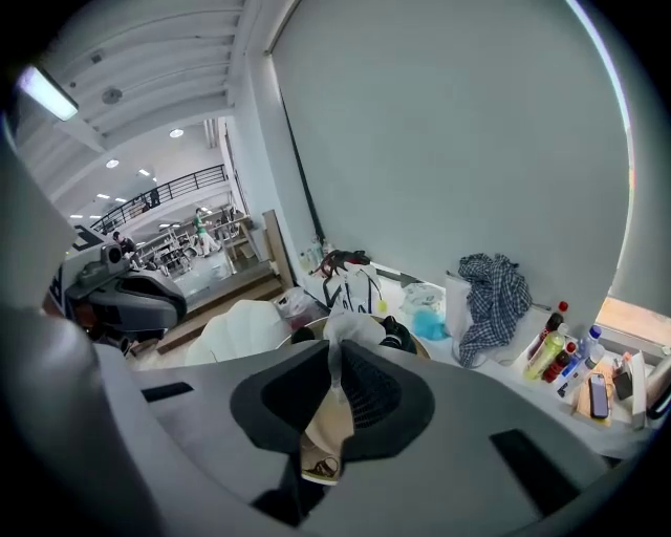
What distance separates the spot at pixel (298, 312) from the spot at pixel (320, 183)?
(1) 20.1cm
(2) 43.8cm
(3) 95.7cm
3
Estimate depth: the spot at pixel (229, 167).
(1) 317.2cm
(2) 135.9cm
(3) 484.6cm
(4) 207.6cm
3
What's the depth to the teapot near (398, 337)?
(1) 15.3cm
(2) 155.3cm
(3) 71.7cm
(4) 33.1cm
4
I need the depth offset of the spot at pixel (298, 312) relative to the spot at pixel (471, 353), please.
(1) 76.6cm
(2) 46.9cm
1
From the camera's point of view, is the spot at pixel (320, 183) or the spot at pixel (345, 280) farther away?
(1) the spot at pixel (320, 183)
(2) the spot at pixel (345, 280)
1
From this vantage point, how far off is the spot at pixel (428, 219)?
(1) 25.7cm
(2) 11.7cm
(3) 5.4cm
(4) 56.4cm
4
